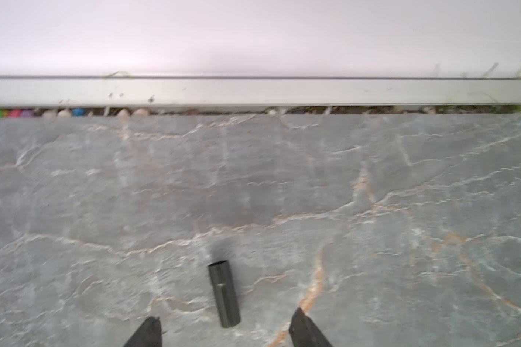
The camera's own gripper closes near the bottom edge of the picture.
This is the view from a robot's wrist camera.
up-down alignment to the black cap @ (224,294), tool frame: 1.4 in down.
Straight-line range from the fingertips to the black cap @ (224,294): 2.3 in.
